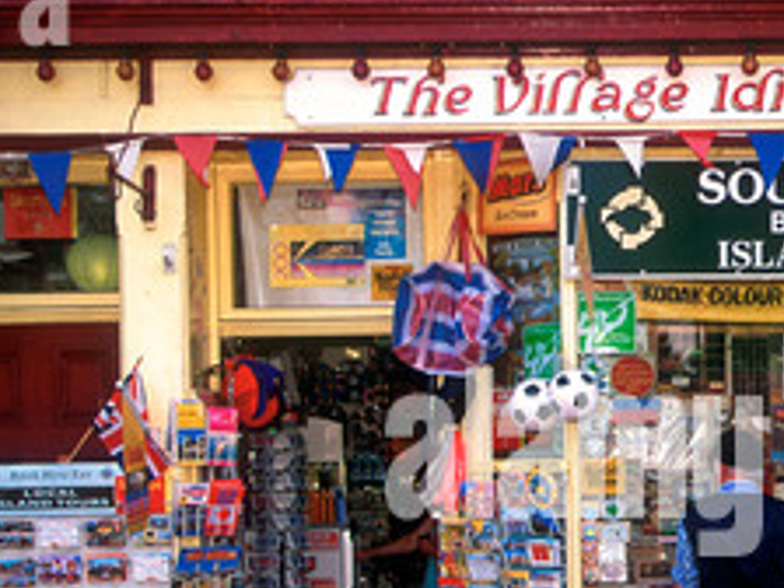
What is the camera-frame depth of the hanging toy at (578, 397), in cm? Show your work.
Edge pixels: (575, 368), (575, 420)
Physical size parallel to the image plane ≈ 27.5 cm
Size in pixels = 420 - 368 = 52 px
Focal length ≈ 1410 px
Depth = focal length * physical size / size in pixels = 1410 * 27.5 / 52 = 745.7 cm
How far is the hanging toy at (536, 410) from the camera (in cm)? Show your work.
Edge pixels: (532, 378), (532, 435)
Physical size parallel to the image plane ≈ 30.4 cm
Size in pixels = 435 - 378 = 57 px
Depth = focal length * physical size / size in pixels = 1410 * 30.4 / 57 = 752.0 cm
